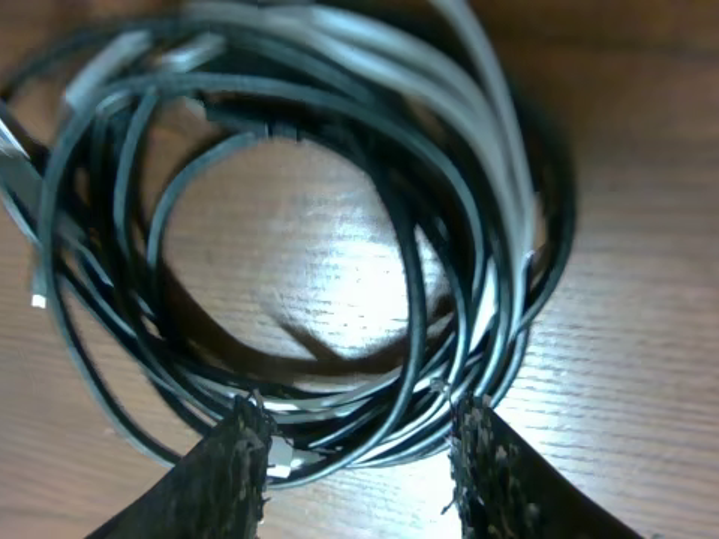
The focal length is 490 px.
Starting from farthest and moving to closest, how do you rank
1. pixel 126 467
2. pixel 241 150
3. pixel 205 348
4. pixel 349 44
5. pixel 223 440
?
pixel 126 467
pixel 205 348
pixel 241 150
pixel 349 44
pixel 223 440

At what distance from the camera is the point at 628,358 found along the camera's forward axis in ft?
0.423

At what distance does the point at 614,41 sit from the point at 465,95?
0.106ft

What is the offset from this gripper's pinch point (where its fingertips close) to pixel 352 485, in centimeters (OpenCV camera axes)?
(0.0, 4.3, 7.8)

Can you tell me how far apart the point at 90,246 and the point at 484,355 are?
11.9cm

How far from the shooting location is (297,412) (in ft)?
0.511

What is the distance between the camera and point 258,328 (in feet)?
0.513

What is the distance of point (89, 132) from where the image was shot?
0.432 feet

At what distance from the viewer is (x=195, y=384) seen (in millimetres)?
161

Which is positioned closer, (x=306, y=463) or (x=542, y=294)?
(x=542, y=294)

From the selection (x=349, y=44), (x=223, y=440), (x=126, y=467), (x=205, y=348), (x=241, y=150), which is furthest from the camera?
(x=126, y=467)

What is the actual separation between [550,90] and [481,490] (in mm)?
85

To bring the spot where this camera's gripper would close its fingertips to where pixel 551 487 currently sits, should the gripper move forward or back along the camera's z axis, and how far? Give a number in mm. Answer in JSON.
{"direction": "back", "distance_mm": 31}

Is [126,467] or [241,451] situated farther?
[126,467]

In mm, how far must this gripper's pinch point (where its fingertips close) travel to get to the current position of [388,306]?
53

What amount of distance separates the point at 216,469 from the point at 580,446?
0.375ft

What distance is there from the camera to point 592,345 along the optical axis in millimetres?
130

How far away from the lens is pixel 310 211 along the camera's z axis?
0.445 feet

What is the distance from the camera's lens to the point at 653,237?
11.6 cm

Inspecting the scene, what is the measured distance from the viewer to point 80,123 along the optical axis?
0.413 ft

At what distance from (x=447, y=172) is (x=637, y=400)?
82 mm

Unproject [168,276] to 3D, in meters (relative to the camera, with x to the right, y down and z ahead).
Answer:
(-0.063, 0.002, 0.157)

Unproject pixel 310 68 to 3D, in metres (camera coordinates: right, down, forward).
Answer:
(-0.011, -0.047, 0.112)

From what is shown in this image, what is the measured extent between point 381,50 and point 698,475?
143 mm

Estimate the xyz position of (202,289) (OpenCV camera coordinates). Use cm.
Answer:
(-5.1, 0.7, 15.6)

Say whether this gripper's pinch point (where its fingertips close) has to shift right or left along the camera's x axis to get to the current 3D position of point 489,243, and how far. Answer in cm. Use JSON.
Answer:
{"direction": "right", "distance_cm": 3.4}

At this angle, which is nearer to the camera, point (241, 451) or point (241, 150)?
point (241, 451)
